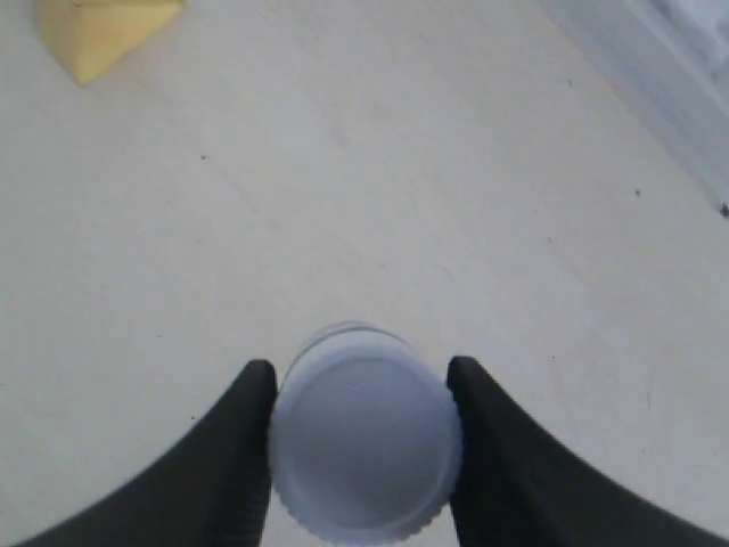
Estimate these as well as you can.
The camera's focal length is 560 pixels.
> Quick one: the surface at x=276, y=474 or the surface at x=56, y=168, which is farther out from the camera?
surface at x=56, y=168
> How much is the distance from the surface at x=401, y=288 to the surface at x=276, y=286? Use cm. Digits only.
6.4
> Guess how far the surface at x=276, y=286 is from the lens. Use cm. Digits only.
28.0
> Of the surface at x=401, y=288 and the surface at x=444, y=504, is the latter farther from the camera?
No
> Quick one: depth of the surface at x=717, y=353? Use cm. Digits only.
30.1
